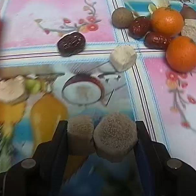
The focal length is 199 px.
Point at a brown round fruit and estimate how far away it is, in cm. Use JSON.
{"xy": [122, 18], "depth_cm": 19.5}
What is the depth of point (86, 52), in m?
0.18
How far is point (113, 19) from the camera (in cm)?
20.0
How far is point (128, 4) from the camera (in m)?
0.24
